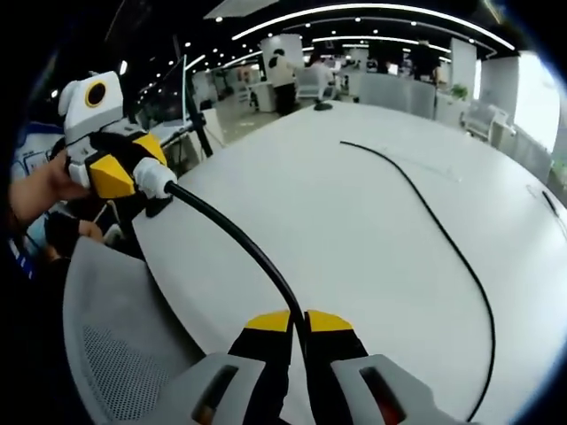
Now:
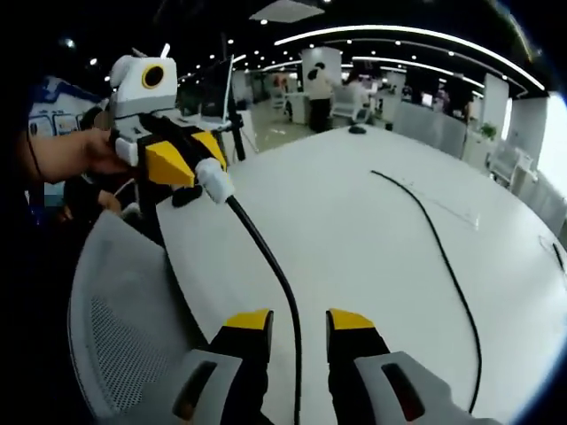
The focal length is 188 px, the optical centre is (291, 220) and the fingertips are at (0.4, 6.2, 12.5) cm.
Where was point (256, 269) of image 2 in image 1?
[236, 263]
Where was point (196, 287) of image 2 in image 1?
[179, 294]
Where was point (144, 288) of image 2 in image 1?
[131, 305]
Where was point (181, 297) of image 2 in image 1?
[168, 309]
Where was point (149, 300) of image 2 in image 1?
[137, 317]
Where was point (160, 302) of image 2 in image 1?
[149, 317]
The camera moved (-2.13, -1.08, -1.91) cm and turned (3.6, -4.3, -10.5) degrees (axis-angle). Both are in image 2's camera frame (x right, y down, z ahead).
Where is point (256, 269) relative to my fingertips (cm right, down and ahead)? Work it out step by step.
Match in image 1: (236, 263)
Lens distortion: too large to triangulate
Depth by eye ≈ 29.8 cm
Right of the camera ≈ -5.8 cm
Down from the camera ≈ 8.2 cm
From the fingertips = (right, down, depth) - fingertips = (-5.8, 8.2, 29.8) - (0.4, 6.2, 12.5) = (-6.2, 2.0, 17.3) cm
Is that point where the fingertips would close? no
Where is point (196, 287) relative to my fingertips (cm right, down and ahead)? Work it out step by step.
Match in image 1: (179, 294)
Lens distortion: too large to triangulate
Depth by eye ≈ 27.3 cm
Right of the camera ≈ -16.2 cm
Down from the camera ≈ 11.4 cm
From the fingertips = (right, down, depth) - fingertips = (-16.2, 11.4, 27.3) - (0.4, 6.2, 12.5) = (-16.6, 5.2, 14.8) cm
Is that point where the fingertips would close? no
